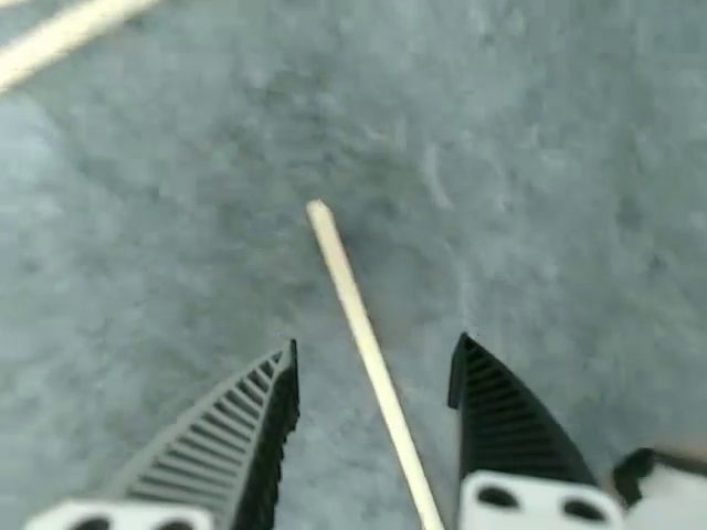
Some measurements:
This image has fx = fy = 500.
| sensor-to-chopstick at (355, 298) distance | 0.153 metres. |
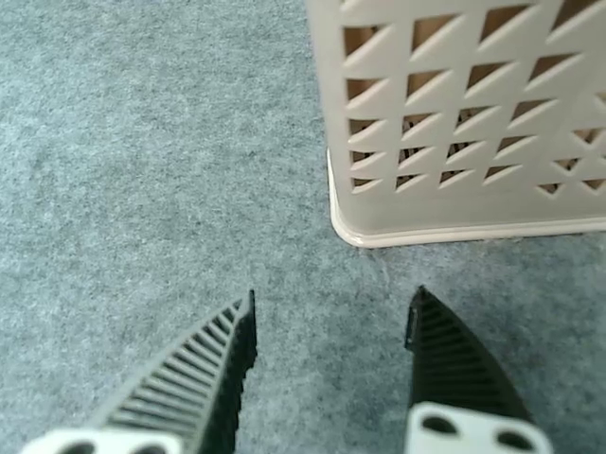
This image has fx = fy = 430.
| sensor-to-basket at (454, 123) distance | 0.121 metres. |
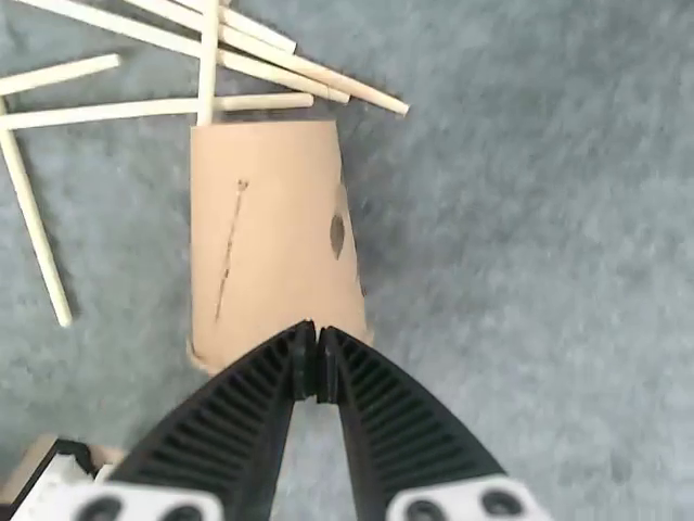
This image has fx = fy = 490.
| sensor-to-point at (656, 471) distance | 0.293 metres. |
